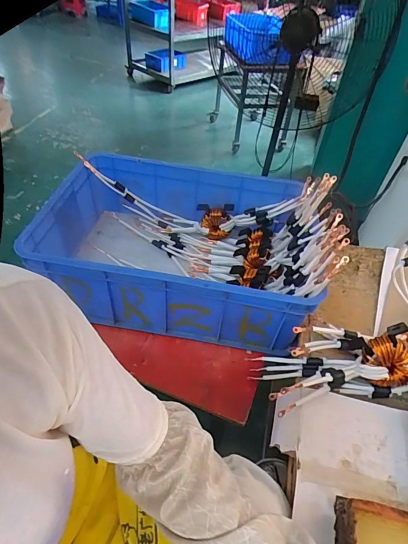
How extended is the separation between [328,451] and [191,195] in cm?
68.5

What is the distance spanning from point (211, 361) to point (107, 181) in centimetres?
56.5

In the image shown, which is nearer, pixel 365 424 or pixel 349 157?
pixel 365 424

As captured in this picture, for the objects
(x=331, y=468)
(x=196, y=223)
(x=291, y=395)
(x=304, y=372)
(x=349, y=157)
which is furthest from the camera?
(x=349, y=157)

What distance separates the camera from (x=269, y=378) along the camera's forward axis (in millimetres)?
679

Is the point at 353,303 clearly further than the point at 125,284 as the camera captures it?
Yes

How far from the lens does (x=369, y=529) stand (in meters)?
0.43

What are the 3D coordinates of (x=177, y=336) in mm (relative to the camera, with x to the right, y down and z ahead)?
(-60, 144, 760)

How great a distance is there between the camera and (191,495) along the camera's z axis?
34.2 centimetres

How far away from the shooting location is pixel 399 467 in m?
0.54

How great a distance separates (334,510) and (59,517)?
0.40 metres

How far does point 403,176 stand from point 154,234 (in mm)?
1192

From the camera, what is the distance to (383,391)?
0.62m

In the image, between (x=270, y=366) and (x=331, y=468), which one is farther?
(x=270, y=366)

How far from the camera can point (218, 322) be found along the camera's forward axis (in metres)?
0.72

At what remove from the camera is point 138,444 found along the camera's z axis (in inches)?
12.88

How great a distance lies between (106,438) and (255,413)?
1123 mm

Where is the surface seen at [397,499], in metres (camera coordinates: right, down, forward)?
(0.289, 0.339, 0.506)

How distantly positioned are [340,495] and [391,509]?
0.08 meters

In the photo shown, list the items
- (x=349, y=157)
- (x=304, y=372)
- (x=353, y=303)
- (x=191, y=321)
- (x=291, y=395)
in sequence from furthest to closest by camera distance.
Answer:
(x=349, y=157) > (x=353, y=303) > (x=191, y=321) > (x=304, y=372) > (x=291, y=395)

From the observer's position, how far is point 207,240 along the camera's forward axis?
960 millimetres

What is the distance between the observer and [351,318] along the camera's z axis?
2.570 feet

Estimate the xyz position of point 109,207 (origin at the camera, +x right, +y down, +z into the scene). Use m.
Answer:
(-0.271, -0.183, 0.970)
